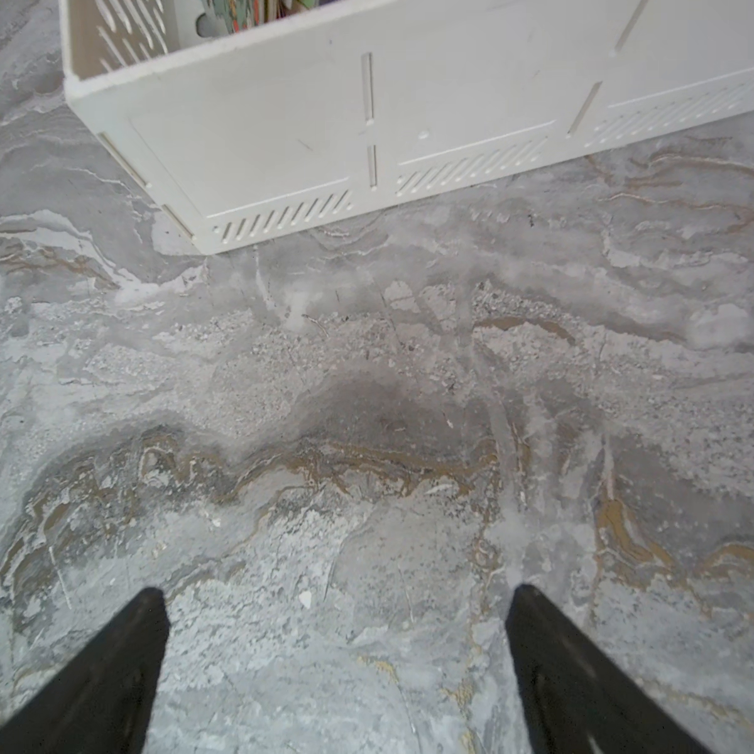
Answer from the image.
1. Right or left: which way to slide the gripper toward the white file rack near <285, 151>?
left
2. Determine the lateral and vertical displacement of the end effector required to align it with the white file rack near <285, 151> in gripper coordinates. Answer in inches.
0.8 in left / 3.4 in up
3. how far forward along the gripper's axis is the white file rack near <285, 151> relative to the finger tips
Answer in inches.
4.0 in
